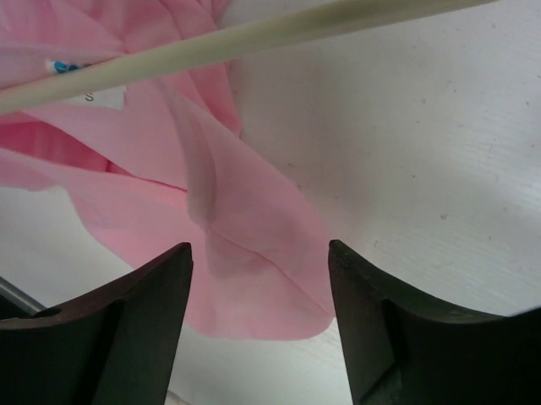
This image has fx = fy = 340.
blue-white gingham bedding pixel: not in the image
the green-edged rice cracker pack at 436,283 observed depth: green-edged rice cracker pack not found
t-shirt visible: yes
